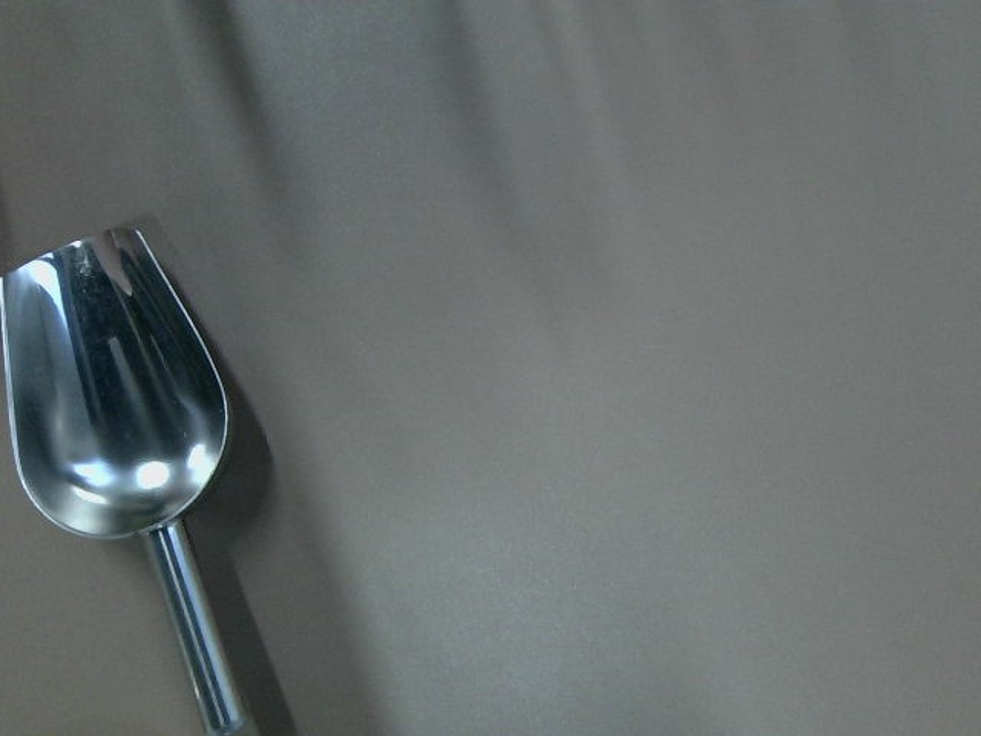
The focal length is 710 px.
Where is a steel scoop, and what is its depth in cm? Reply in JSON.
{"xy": [114, 399], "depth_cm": 33.5}
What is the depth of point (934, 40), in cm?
37.7
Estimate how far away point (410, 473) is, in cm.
37.0
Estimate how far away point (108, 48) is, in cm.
35.4
